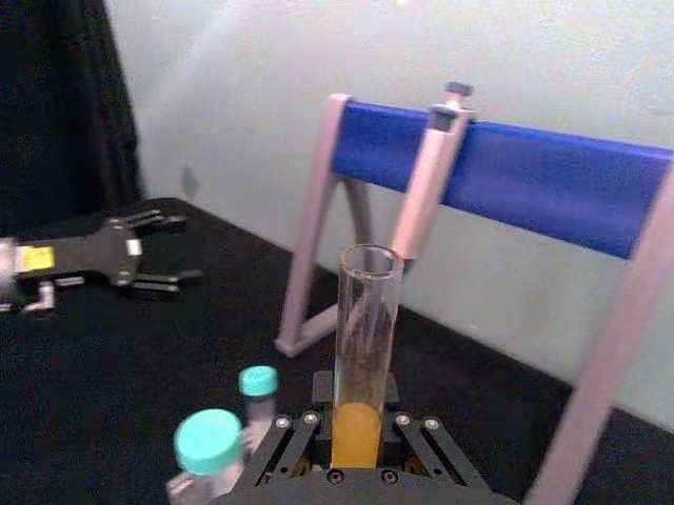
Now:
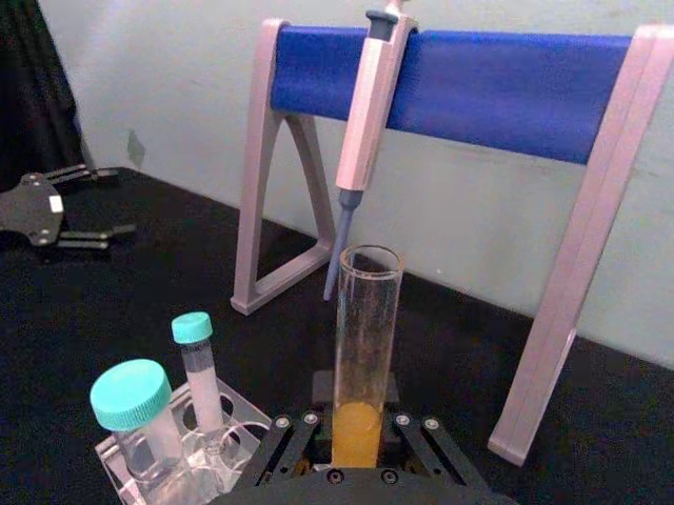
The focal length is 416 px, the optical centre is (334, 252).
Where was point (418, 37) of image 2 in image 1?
[474, 128]
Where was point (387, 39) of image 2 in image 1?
[448, 130]
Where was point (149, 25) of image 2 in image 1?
[215, 77]
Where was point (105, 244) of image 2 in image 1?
[174, 287]
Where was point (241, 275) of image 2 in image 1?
[289, 317]
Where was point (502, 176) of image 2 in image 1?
[544, 245]
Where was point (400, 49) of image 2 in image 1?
[459, 140]
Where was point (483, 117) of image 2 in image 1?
[533, 205]
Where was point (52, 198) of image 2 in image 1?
[131, 241]
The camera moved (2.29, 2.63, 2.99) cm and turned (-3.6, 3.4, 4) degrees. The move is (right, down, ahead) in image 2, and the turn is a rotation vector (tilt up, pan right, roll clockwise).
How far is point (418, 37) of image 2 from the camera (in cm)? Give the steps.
In image 1: (474, 128)
Lens distortion: small
Corrected for the turn = (474, 128) rotated by (3.6, -3.4, -4) degrees = (440, 93)
Parallax in y = 93 - 37 = 56 px
Pixels from centre = 93 - 252 = -159 px
Depth = (focal length * move down - pixels from centre * move ahead) / parallax = (416 * 2.63 - (-159) * 2.99) / 56 = (1094.08 - (-475.41)) / 56 = 1569.49 / 56 = 28.0 cm
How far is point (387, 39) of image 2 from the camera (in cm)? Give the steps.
In image 1: (448, 130)
Lens distortion: small
Corrected for the turn = (448, 130) rotated by (3.6, -3.4, -4) degrees = (414, 96)
Parallax in y = 96 - 39 = 57 px
Pixels from centre = 96 - 252 = -156 px
Depth = (focal length * move down - pixels from centre * move ahead) / parallax = (416 * 2.63 - (-156) * 2.99) / 57 = (1094.08 - (-466.44)) / 57 = 1560.52 / 57 = 27.4 cm
